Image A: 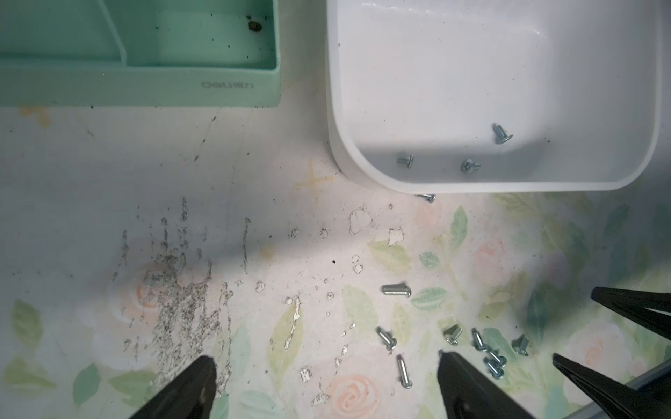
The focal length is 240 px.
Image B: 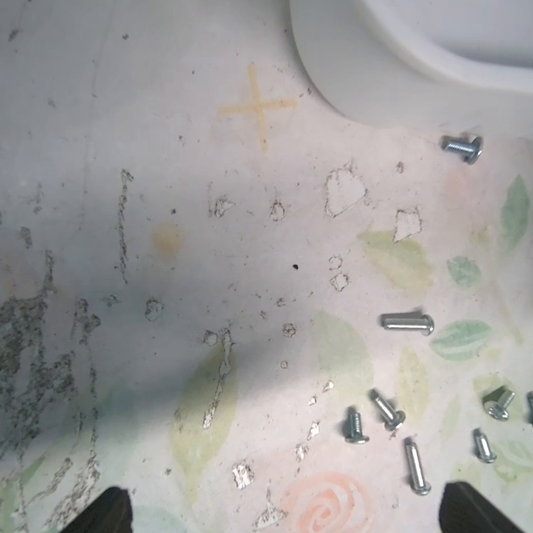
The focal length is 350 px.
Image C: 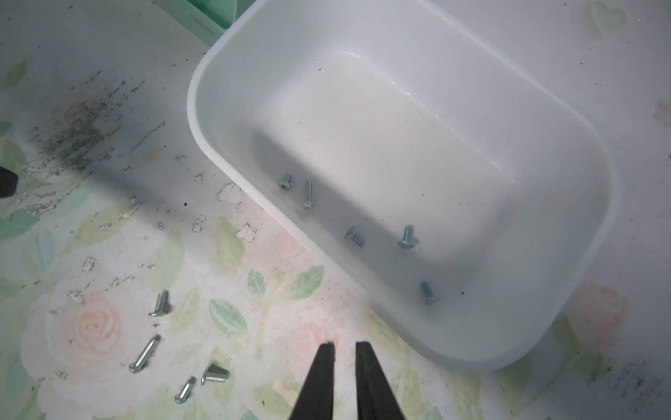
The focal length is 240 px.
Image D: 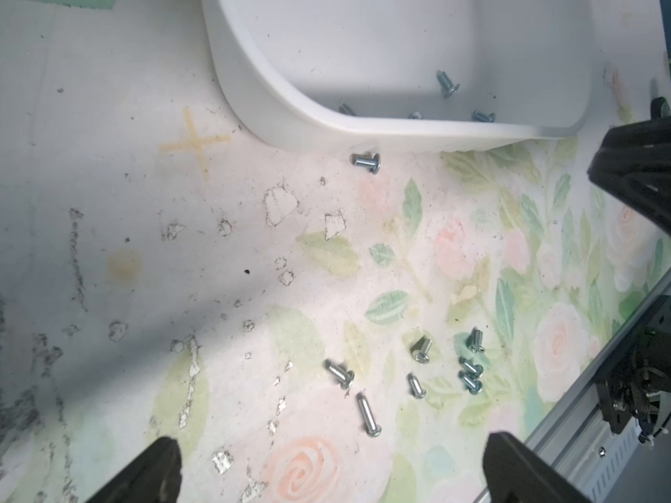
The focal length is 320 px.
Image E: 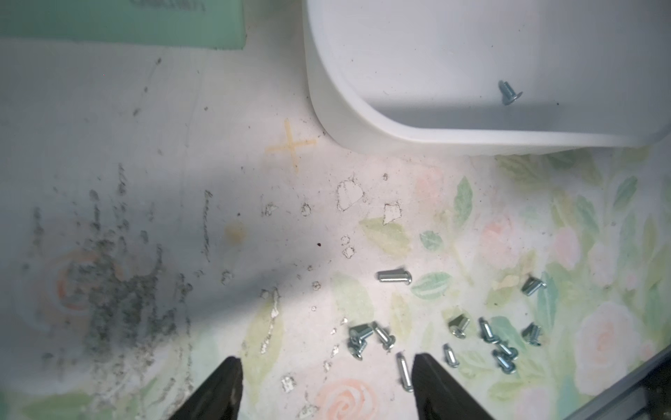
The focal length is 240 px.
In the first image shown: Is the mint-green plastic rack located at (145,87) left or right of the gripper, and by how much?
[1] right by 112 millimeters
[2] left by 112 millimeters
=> 2
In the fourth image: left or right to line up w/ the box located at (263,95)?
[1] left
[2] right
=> 1
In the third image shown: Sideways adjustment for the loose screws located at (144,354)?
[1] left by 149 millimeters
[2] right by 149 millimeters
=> 1
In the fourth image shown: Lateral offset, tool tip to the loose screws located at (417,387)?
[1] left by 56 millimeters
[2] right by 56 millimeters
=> 2
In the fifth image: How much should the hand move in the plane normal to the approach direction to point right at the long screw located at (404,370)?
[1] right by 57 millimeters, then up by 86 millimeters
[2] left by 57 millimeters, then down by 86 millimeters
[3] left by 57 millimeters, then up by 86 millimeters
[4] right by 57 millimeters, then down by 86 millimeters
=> 4
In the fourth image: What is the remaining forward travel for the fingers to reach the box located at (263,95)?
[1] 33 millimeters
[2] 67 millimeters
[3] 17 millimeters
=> 2
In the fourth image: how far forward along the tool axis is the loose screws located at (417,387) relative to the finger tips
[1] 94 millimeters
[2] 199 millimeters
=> 1
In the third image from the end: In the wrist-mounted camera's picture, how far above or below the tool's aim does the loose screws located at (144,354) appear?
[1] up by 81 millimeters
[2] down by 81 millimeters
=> 2
